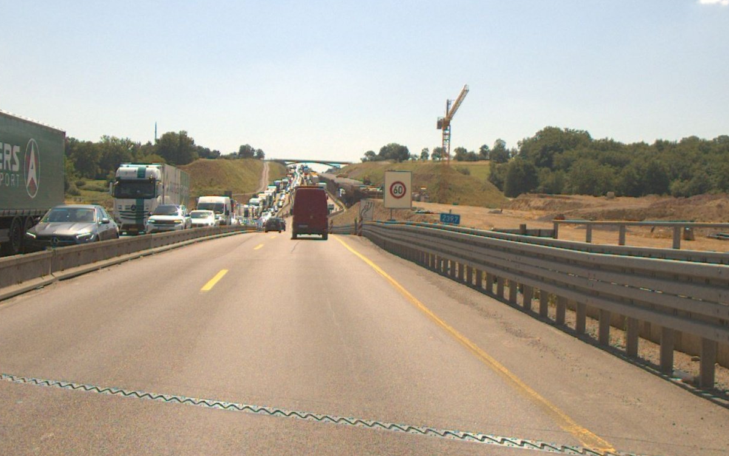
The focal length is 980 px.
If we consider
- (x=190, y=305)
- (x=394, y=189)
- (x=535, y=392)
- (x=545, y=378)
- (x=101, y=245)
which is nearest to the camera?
(x=535, y=392)

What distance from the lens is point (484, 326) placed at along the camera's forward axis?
43.4 ft

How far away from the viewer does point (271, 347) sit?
10777mm

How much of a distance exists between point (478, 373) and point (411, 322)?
167 inches

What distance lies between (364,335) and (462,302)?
484cm

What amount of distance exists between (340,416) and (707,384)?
4.04 m

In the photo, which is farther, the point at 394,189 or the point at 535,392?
the point at 394,189

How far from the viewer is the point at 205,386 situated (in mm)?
8368

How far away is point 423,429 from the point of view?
686cm

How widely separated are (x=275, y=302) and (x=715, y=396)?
824 centimetres

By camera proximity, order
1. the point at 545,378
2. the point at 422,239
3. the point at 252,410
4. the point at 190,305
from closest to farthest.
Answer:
the point at 252,410
the point at 545,378
the point at 190,305
the point at 422,239

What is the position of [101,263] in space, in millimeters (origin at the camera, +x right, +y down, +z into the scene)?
(-6016, 768, 22165)

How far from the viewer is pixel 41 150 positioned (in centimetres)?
3065

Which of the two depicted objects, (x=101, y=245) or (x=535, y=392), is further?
(x=101, y=245)

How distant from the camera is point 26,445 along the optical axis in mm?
6089

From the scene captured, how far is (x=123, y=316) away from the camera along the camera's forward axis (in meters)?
13.2

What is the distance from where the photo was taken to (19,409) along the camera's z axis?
7155mm

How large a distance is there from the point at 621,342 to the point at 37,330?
708 centimetres

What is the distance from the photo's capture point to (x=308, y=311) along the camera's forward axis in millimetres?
14537

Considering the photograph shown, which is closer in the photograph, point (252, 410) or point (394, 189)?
point (252, 410)

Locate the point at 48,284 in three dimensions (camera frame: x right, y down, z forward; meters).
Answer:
(-5.67, 0.97, 17.38)

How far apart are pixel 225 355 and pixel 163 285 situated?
832cm

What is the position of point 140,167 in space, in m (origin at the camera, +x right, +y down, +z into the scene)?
(-13.09, -3.36, 56.63)
